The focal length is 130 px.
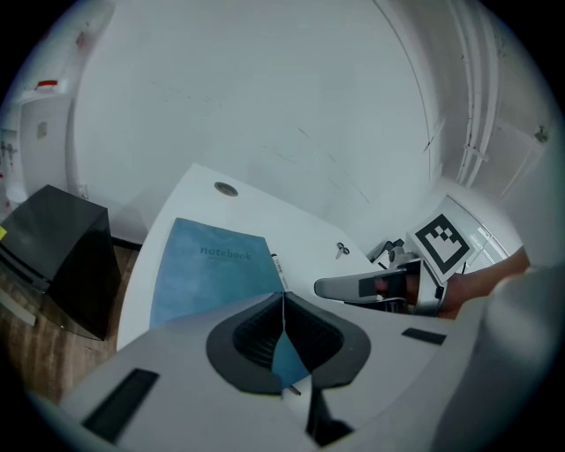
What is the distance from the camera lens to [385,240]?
6.345 feet

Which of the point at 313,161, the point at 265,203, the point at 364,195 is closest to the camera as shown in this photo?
the point at 265,203

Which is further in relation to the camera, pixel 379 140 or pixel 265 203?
pixel 379 140

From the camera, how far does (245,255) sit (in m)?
0.188

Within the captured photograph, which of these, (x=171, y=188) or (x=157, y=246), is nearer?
(x=157, y=246)

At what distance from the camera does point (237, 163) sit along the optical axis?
58.1 cm

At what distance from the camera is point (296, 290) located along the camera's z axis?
209mm

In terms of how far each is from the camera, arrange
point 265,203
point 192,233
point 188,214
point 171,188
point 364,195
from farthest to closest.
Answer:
point 364,195, point 171,188, point 265,203, point 188,214, point 192,233

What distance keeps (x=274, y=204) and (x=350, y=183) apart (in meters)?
0.722

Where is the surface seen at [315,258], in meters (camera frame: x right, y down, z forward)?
(0.089, 0.084, 0.337)

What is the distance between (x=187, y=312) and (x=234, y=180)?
1.360ft

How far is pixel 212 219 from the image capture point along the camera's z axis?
22.3 cm

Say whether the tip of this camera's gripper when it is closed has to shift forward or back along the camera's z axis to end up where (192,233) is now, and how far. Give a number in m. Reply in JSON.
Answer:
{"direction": "forward", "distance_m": 0.051}

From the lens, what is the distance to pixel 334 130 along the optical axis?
2.015ft

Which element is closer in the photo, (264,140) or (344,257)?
(344,257)

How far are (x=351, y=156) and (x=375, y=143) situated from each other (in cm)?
24.1

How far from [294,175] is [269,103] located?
0.381 m

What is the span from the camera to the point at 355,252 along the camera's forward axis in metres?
0.626

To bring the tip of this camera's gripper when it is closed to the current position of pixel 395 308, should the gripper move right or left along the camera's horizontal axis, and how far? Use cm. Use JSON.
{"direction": "right", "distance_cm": 12.4}

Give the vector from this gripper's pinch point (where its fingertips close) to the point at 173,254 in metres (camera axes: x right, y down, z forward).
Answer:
(-0.127, -0.021, 0.013)

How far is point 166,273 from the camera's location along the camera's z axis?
0.104 m

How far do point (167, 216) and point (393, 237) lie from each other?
285.2 cm

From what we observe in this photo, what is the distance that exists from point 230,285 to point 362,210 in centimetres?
134.1

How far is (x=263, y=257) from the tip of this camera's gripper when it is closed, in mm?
104

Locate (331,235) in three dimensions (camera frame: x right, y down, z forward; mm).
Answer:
(231, 43, 592)

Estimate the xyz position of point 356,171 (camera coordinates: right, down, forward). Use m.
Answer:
(0.536, -0.389, 0.845)

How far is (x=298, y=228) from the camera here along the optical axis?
1.410ft
